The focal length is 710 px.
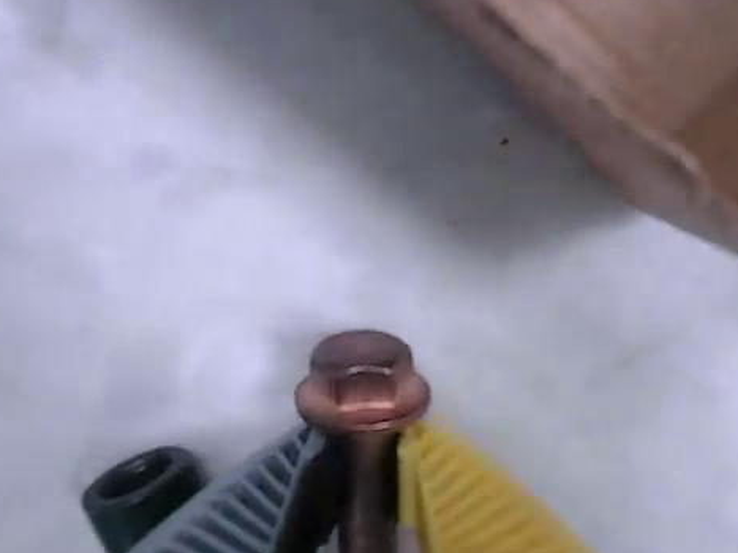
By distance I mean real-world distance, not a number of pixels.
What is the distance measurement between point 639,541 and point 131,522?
8.3 cm

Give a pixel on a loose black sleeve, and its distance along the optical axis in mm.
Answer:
(144, 490), 109 mm

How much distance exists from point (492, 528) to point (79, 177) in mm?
79

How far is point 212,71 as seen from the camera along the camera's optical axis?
10.4 cm

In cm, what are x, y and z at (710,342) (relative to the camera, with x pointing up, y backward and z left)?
(-1.0, -11.0, -5.3)

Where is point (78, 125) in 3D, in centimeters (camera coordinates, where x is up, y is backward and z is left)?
(2.2, -10.8, 4.3)

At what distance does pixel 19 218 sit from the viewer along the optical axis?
0.366ft

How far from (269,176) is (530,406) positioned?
0.055 meters

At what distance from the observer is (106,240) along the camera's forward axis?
4.40 inches

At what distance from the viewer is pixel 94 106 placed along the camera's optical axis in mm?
107

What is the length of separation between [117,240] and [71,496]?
0.155 ft

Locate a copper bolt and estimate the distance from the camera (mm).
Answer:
(361, 383), 107 mm

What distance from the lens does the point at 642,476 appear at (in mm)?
117

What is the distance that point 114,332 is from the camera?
0.380ft

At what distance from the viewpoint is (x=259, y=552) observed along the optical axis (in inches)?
3.62

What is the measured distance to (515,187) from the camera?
0.348 feet
